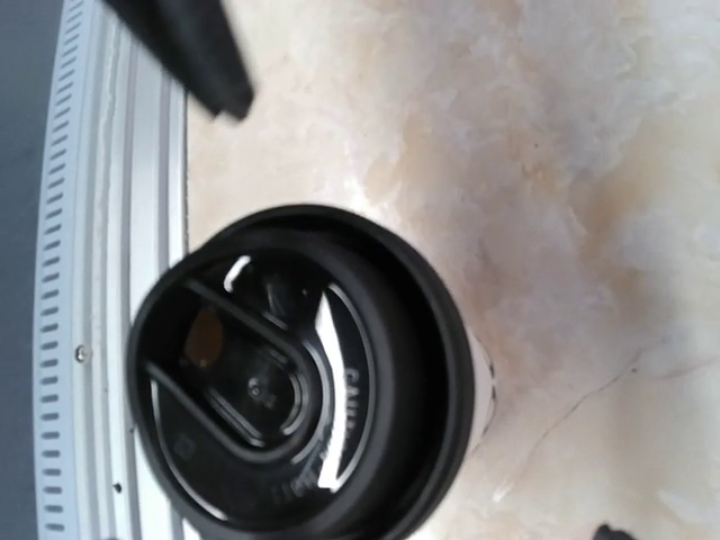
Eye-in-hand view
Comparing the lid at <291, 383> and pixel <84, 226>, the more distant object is pixel <84, 226>.
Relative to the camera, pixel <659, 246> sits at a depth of 20.0 centimetres.
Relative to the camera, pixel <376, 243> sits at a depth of 12.9 centimetres.
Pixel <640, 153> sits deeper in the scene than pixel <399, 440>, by 10.3 centimetres.
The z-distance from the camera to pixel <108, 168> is 33.7 centimetres.
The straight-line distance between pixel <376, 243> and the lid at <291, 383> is 3.6 centimetres.
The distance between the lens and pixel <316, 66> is 28.5 centimetres.
